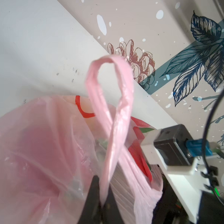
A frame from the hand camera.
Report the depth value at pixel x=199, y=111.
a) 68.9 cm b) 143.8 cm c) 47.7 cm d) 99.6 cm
a
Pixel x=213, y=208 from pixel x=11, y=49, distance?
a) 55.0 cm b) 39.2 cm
b
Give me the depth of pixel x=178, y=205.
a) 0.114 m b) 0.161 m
b
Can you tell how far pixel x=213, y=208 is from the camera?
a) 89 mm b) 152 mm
b
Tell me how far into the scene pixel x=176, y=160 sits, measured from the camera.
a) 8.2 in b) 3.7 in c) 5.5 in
c
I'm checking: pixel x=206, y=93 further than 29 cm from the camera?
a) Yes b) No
a
